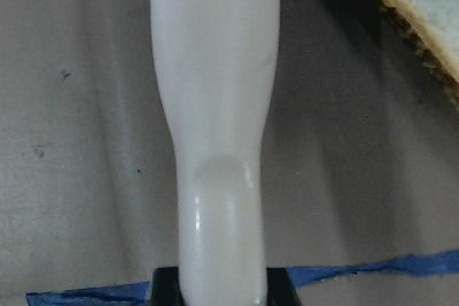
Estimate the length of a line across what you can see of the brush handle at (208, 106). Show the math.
Actual size ≈ 2.9 cm
Endpoints: (163, 106), (268, 106)
Size in pixels = 268 − 163 = 105 px
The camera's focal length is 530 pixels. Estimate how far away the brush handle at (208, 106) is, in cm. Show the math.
Depth = focal length × actual size ÷ size in pixels = 530 × 2.9 ÷ 105 = 14.6 cm
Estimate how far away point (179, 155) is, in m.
0.14
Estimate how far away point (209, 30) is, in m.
0.14
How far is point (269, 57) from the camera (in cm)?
14.6
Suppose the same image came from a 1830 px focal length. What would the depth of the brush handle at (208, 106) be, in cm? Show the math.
Depth = focal length × actual size ÷ size in pixels = 1830 × 2.9 ÷ 105 = 50.5 cm
